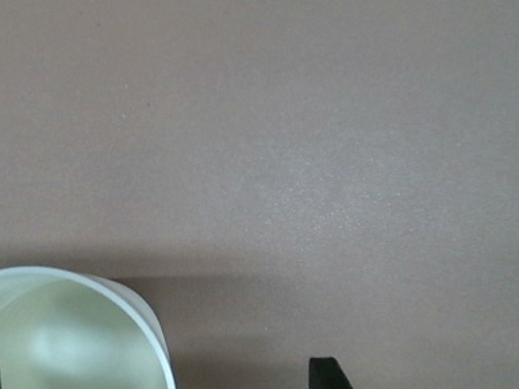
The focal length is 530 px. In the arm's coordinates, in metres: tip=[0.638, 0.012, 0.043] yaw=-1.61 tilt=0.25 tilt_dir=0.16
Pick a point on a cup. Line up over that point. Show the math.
Cup: pixel (76, 343)
Where the gripper would land: (167, 339)
Error right in the picture ≈ -0.037 m
Error up in the picture ≈ -0.001 m
Picture right, in the arm's axes = (cos(yaw), sin(yaw)) = (cos(-1.61), sin(-1.61)) = (-0.039, -0.999)
Picture up, in the arm's axes = (-sin(yaw), cos(yaw)) = (0.999, -0.039)
Move = error right × picture right + error up × picture up = -0.037 × (-0.039, -0.999) + (-0.001) × (0.999, -0.039) = (0.000, 0.037) m
New position = tip + move = (0.638, 0.012) + (0.000, 0.037) = (0.638, 0.049) m
Distance to move = √(0.000² + 0.037²) = 0.037 m
Lined up already (within 0.02 m)? 0.037 ≥ 0.02, so no
